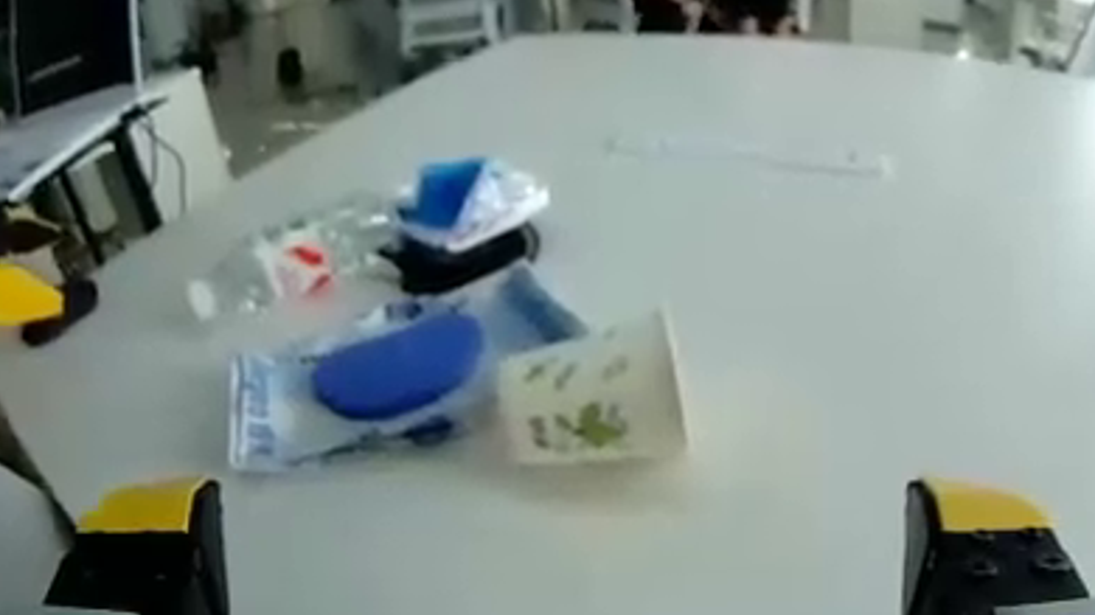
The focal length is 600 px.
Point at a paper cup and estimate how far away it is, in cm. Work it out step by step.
Position in the image: (593, 397)
Opposite edges: (499, 412), (677, 382)
Span in pixels = √((677 − 499)² + (412 − 382)²) = 181 px
Real span ≈ 7.9 cm
Distance from the camera = focal length × real span / span in pixels = 600 × 7.9 / 181 = 26.2 cm
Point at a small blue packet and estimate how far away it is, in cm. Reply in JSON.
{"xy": [282, 431], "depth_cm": 29.8}
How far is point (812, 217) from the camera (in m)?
0.457
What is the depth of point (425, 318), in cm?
38.5
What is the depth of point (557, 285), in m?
0.416
